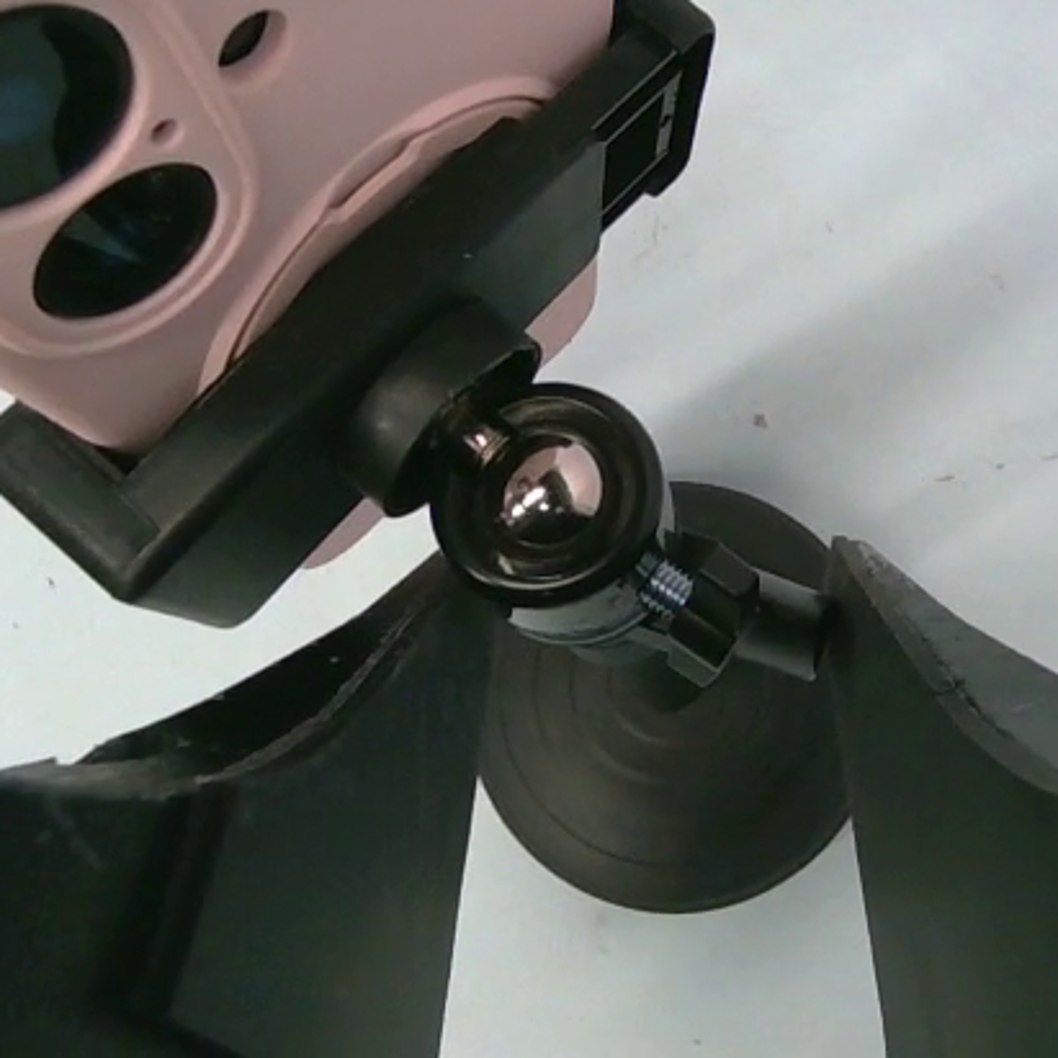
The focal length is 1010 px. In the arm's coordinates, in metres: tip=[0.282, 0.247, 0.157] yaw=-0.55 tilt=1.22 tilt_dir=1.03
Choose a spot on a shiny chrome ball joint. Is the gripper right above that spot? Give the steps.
Shiny chrome ball joint: at (541, 495)
Going straight down, the gripper lands at: (660, 562)
Error right in the picture ≈ -0.012 m
Error up in the picture ≈ 0.000 m
Picture right, in the arm's axes = (cos(yaw), sin(yaw)) = (cos(-0.55), sin(-0.55)) = (0.853, -0.523)
Picture up, in the arm's axes = (-sin(yaw), cos(yaw)) = (0.523, 0.853)
Move = error right · picture right + error up · picture up = -0.012 · (0.853, -0.523) + 0.000 · (0.523, 0.853) = (-0.010, 0.006) m
Goal = tip + move = (0.282, 0.247) + (-0.010, 0.006) = (0.272, 0.253) m
Length of the move = √((-0.010)² + 0.006²) = 0.012 m
Lined up (within 0.02 m)? 0.012 < 0.02, so yes
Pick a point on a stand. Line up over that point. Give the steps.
Stand: at (657, 812)
Going straight down, the gripper lands at: (660, 562)
Error right in the picture ≈ -0.007 m
Error up in the picture ≈ -0.037 m
Picture right, in the arm's axes = (cos(yaw), sin(yaw)) = (cos(-0.55), sin(-0.55)) = (0.853, -0.523)
Picture up, in the arm's axes = (-sin(yaw), cos(yaw)) = (0.523, 0.853)
Move = error right · picture right + error up · picture up = -0.007 · (0.853, -0.523) + (-0.037) · (0.523, 0.853) = (-0.025, -0.028) m
Goal = tip + move = (0.282, 0.247) + (-0.025, -0.028) = (0.257, 0.219) m
Length of the move = √((-0.025)² + (-0.028)²) = 0.038 m
Lined up before the move (within 0.02 m)? 0.038 ≥ 0.02, so no
